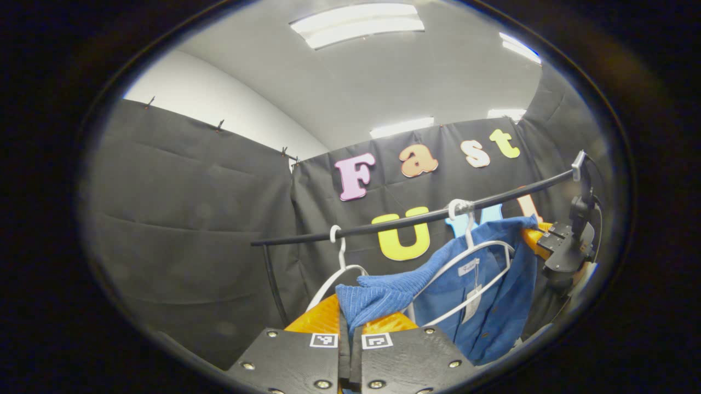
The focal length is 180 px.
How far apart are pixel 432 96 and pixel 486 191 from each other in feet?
6.210

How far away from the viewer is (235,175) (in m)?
0.865

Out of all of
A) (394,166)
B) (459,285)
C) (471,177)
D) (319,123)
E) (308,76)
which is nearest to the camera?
(459,285)

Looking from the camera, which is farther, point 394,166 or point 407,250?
point 394,166

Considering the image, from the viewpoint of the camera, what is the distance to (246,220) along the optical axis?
83.3 centimetres

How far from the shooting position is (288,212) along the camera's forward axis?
1132mm

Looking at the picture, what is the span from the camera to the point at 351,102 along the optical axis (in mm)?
2066

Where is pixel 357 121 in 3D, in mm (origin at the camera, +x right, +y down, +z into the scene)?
(116, -1383, 2496)

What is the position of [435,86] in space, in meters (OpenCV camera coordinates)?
(1.108, -1.675, 1.613)

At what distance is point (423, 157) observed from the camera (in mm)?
1032

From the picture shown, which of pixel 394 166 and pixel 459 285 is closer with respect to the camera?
pixel 459 285

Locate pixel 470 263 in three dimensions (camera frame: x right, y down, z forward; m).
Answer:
(0.194, 0.117, 0.216)

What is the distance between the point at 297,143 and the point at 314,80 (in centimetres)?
95.1

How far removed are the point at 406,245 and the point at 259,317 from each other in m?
0.919

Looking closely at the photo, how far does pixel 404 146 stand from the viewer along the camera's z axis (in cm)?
110.7

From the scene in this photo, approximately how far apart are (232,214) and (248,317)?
24.50 inches

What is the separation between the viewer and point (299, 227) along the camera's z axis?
1105 mm

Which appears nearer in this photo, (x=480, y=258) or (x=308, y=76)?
(x=480, y=258)

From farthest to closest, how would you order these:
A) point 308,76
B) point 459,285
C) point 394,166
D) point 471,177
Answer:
point 308,76 → point 394,166 → point 471,177 → point 459,285

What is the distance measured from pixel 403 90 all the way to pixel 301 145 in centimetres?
158.6

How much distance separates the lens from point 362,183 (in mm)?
1113

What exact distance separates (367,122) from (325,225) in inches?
85.79

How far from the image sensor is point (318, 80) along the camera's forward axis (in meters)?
1.625
